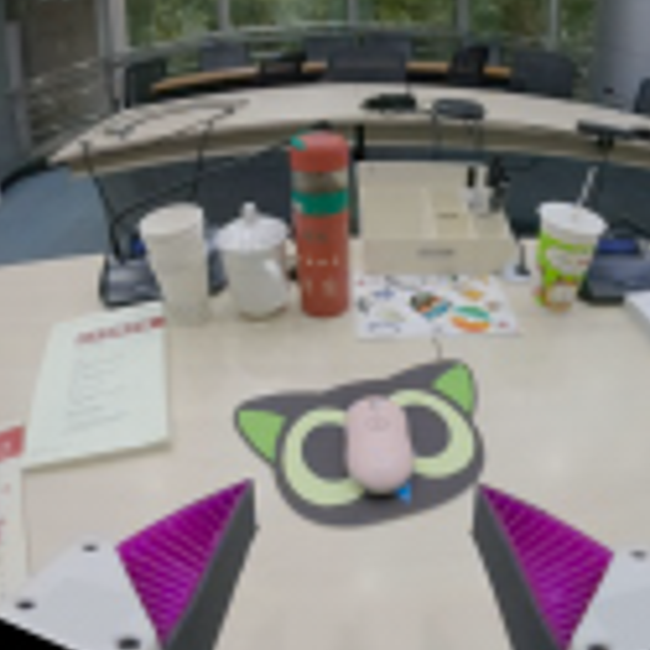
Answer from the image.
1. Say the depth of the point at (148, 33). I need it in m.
3.860
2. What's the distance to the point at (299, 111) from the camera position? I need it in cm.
160.8
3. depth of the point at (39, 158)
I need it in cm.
412.4
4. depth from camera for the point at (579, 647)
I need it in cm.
5.9
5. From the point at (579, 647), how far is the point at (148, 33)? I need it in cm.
533.9
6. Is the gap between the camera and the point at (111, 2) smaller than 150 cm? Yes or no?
no
